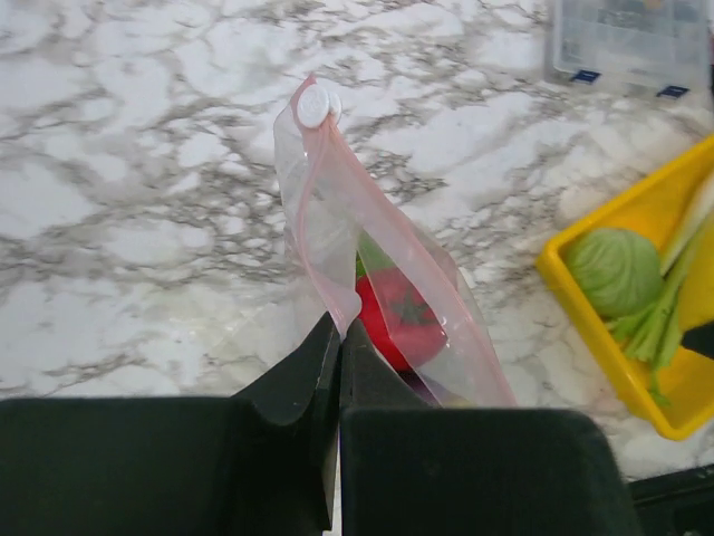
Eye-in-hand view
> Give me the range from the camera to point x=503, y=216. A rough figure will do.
Somewhere near 529 mm.
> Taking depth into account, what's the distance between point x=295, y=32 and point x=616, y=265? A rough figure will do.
Straight line: 459 mm.
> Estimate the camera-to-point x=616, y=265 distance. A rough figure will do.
I'd estimate 441 mm.
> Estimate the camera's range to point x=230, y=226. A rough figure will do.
Estimated at 492 mm.
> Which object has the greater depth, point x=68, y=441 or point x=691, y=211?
point x=691, y=211
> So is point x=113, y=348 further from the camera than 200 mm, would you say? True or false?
True.
